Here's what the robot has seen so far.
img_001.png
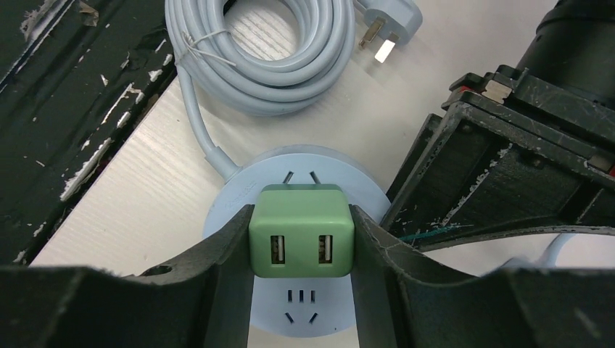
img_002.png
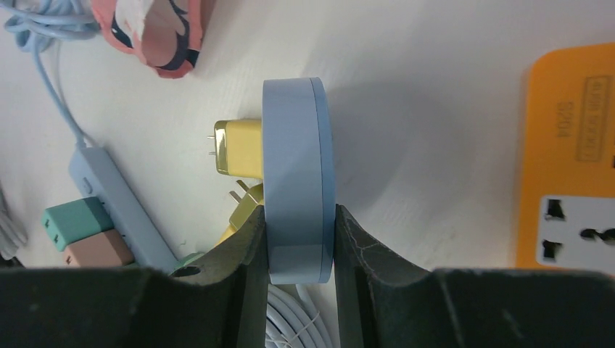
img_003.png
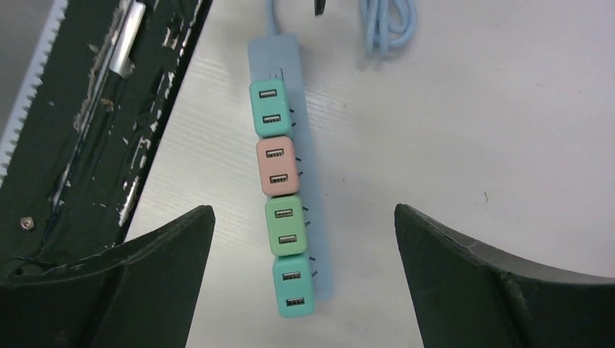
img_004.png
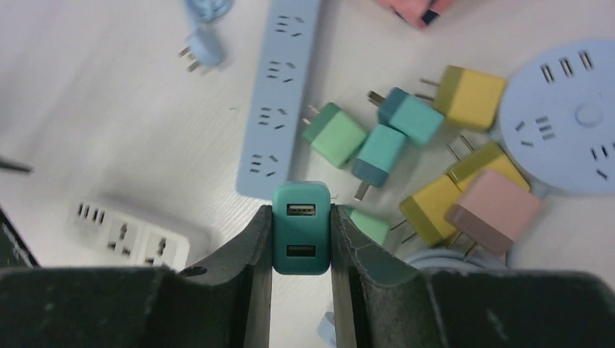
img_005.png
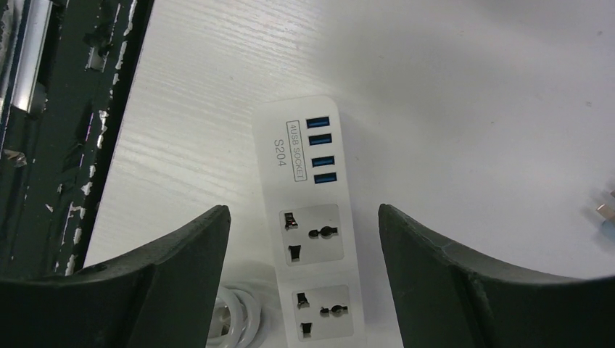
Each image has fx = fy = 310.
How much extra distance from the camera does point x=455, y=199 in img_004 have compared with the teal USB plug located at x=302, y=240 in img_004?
102 mm.
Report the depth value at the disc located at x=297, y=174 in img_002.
120 mm.
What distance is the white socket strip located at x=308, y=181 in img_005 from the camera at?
176 mm.
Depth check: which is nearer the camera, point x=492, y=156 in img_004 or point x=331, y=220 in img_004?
Point x=331, y=220 in img_004.
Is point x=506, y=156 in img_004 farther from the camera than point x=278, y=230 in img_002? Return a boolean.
True
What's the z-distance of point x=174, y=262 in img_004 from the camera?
295 mm.
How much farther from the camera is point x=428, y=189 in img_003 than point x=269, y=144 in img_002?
172 mm.
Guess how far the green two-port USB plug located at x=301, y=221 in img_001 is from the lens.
115 mm.
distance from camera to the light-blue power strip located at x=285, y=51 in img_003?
267 mm.
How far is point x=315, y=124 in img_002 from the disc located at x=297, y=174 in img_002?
21 mm.
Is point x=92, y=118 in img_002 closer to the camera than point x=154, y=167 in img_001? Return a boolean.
False
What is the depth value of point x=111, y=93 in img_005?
197 mm.
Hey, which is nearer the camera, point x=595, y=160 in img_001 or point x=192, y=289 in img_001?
Point x=192, y=289 in img_001.
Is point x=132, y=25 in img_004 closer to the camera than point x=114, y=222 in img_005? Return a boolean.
False
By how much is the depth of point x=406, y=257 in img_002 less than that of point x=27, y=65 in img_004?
209 mm.
